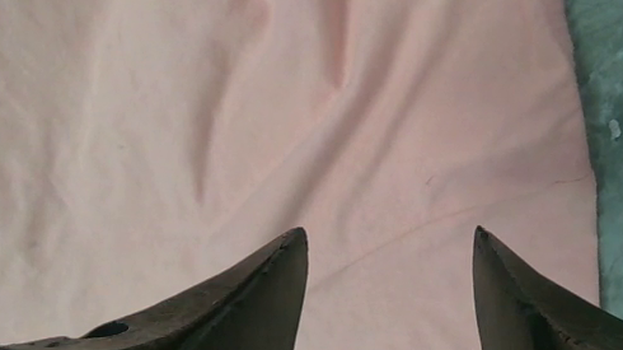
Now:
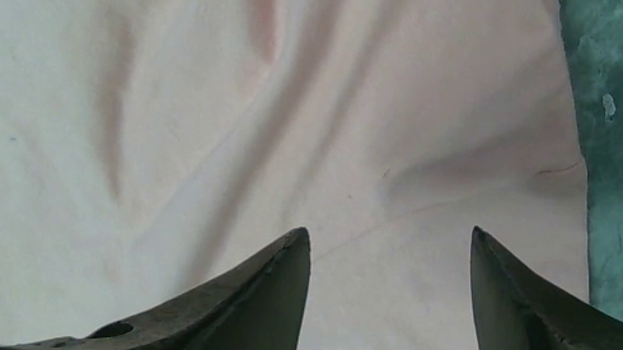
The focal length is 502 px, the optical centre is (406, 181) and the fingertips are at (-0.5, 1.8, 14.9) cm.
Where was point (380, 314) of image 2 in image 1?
[418, 306]
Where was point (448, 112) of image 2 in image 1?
[481, 131]
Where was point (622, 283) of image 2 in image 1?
out of view
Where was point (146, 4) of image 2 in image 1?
[243, 41]
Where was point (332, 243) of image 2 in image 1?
[380, 241]
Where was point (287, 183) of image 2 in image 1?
[346, 189]
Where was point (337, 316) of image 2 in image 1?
[380, 307]
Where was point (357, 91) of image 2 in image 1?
[408, 112]
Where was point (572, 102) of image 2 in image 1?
[584, 125]
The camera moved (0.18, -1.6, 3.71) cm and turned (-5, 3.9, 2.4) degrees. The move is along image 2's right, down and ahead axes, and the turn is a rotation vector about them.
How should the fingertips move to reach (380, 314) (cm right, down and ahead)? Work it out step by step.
In image 1: (418, 306)
Lens distortion: small
Corrected for the turn = (418, 306) rotated by (5, -3.9, -2.4) degrees = (388, 260)
Parallax in y = 260 - 314 = -54 px
Pixels from centre = 260 - 181 = 79 px
Depth = (focal length · move down - pixels from centre · move ahead) / parallax = (502 · (-1.6) - 79 · 3.71) / (-54) = (-803.2 - 293.09) / (-54) = -1096.29 / (-54) = 20.3 cm
Right of the camera = (x - centre x) · depth / focal length = (380 - 406) · 20.3 / 502 = -1.1 cm
Down from the camera = (y - centre y) · depth / focal length = (314 - 181) · 20.3 / 502 = 5.4 cm
Offset = (right, down, depth) - fingertips = (-1.1, 5.4, 20.3) - (-0.5, 1.8, 14.9) = (-0.6, 3.6, 5.4) cm
Between the fingers? no
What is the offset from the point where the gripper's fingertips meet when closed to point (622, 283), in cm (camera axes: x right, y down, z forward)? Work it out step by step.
In image 1: out of view, so can't triangulate
Depth ≈ 17.7 cm
Right of the camera = (x - centre x) · depth / focal length = (622 - 406) · 17.7 / 502 = 7.6 cm
Down from the camera = (y - centre y) · depth / focal length = (283 - 181) · 17.7 / 502 = 3.6 cm
Offset = (right, down, depth) - fingertips = (7.6, 3.6, 17.7) - (-0.5, 1.8, 14.9) = (8.1, 1.8, 2.8) cm
Between the fingers? no
